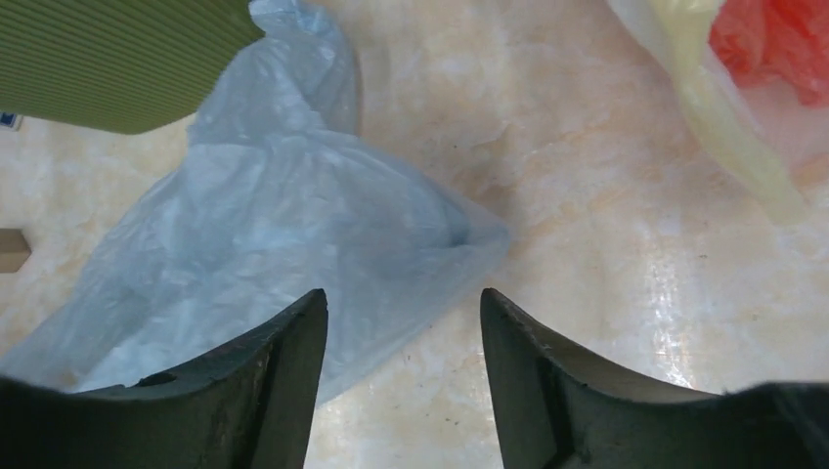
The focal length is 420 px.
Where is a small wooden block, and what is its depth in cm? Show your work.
Pixel: (16, 251)
Edge pixels: (15, 230), (15, 272)
Span in the image = 272 - 230 = 42 px
Physical span ≈ 3.8 cm
Distance from the camera = focal length * physical span / span in the image = 420 * 3.8 / 42 = 38.0 cm
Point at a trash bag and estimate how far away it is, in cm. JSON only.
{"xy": [288, 212], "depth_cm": 25.2}
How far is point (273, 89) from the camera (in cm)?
25.7
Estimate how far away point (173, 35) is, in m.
0.24
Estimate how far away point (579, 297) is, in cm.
23.2
